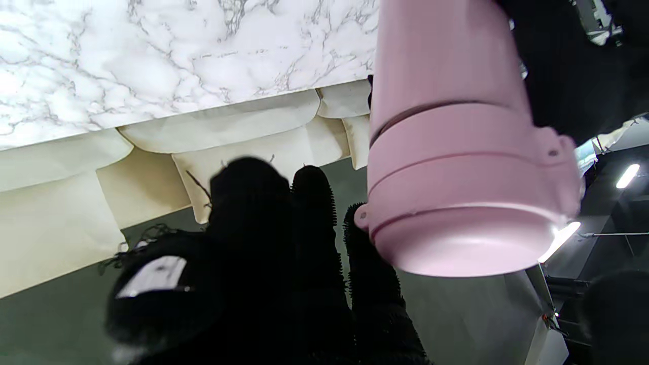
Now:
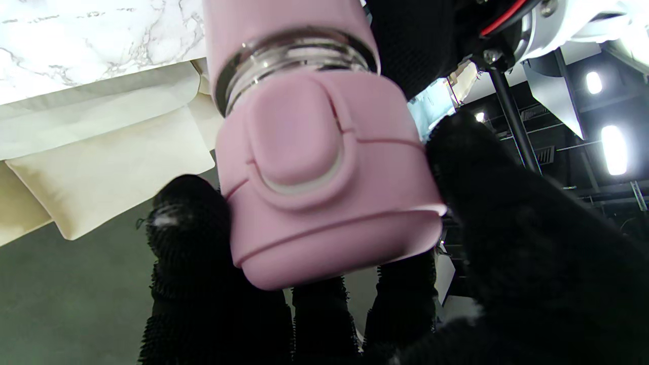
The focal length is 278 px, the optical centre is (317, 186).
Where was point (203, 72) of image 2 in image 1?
[324, 98]
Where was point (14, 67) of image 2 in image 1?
[199, 87]
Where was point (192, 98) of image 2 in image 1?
[310, 119]
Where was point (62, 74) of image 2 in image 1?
[225, 94]
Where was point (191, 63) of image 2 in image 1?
[316, 90]
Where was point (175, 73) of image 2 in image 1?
[301, 97]
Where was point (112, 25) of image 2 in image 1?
[269, 59]
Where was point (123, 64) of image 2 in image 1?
[268, 89]
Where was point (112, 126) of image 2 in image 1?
[246, 137]
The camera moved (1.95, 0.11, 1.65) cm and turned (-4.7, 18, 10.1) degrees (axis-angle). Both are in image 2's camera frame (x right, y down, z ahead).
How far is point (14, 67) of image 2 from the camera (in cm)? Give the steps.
In image 1: (199, 87)
Lens distortion: too large to triangulate
Estimated depth ≈ 26.9 cm
